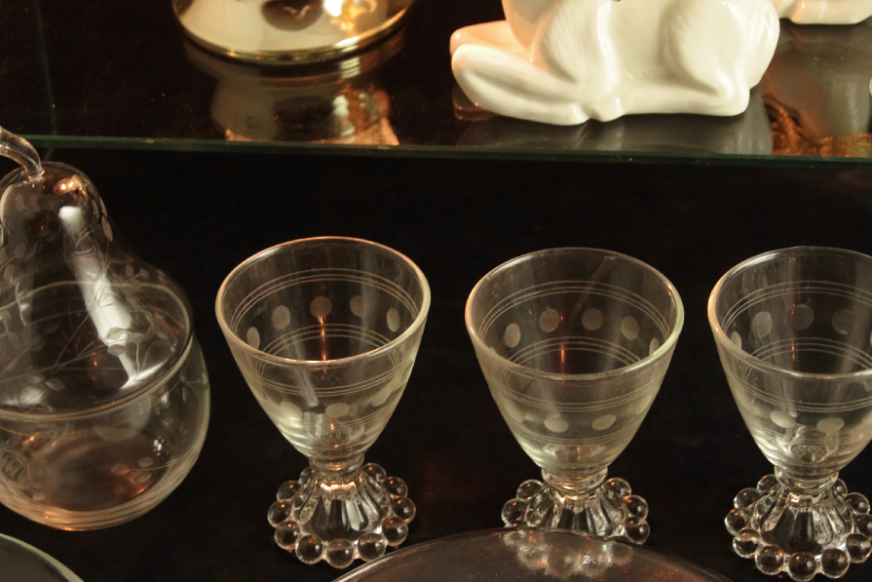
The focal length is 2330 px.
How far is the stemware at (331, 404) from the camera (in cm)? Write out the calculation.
Edge pixels: (294, 240), (375, 558)
Actual size ≈ 10.8 cm
Size in the image = sqrt((375 - 294)^2 + (558 - 240)^2) = 328 px
Distance = focal length * actual size / size in the image = 2330 * 10.8 / 328 = 76.7 cm
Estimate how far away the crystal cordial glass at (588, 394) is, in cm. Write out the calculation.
Edge pixels: (573, 247), (573, 530)
Actual size ≈ 9.2 cm
Size in the image = 530 - 247 = 283 px
Distance = focal length * actual size / size in the image = 2330 * 9.2 / 283 = 75.7 cm
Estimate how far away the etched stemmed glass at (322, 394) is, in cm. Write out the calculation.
Edge pixels: (303, 238), (382, 554)
Actual size ≈ 10.7 cm
Size in the image = sqrt((382 - 303)^2 + (554 - 238)^2) = 326 px
Distance = focal length * actual size / size in the image = 2330 * 10.7 / 326 = 76.5 cm
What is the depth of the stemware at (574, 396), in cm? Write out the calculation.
Edge pixels: (574, 248), (574, 530)
Actual size ≈ 9.2 cm
Size in the image = 530 - 248 = 282 px
Distance = focal length * actual size / size in the image = 2330 * 9.2 / 282 = 76.0 cm
